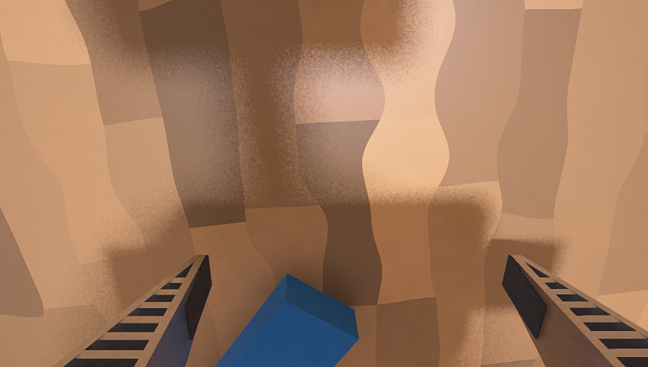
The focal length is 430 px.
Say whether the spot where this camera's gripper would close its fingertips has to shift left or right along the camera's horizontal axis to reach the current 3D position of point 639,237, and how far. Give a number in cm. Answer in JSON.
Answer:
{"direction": "right", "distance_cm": 7.6}

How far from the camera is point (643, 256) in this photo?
118 millimetres

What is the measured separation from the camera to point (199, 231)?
0.109 m

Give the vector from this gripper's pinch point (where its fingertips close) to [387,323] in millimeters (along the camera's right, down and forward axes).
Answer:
(10, 19, 18)

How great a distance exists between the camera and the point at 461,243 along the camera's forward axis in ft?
0.374

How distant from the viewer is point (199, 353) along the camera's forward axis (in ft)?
0.412

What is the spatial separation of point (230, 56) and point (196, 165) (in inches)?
1.07

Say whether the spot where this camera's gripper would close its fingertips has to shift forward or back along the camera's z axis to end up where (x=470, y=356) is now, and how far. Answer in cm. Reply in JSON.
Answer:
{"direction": "forward", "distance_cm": 2.4}

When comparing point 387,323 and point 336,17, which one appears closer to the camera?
point 336,17

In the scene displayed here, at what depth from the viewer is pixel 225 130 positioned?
0.099m

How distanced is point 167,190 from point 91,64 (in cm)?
3.2

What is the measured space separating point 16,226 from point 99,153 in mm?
31

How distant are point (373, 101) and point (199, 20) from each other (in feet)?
0.135

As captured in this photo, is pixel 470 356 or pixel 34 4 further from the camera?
pixel 470 356

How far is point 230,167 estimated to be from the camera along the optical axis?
10.3cm

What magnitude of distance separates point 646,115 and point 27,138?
144mm

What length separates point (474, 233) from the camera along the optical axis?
11.3cm

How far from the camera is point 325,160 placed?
0.338 feet

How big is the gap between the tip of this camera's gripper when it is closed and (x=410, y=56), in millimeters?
52

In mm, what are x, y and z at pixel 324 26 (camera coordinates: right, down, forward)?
(0, -33, 91)

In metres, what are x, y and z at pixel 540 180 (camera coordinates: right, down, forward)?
(0.054, -0.001, 0.107)

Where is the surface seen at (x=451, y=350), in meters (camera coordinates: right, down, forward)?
(0.038, 0.050, 0.129)

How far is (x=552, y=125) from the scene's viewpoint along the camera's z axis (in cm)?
10.2

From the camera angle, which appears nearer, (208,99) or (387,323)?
(208,99)

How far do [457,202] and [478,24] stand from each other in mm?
42
